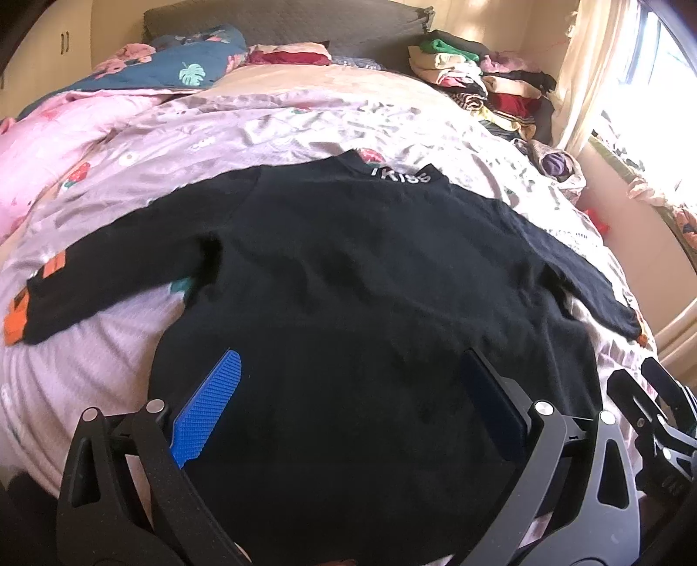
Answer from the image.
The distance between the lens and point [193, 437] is 2.5 in.
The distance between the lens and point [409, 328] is 7.7 in.
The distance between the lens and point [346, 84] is 33.5 in.
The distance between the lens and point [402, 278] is 9.1 in.
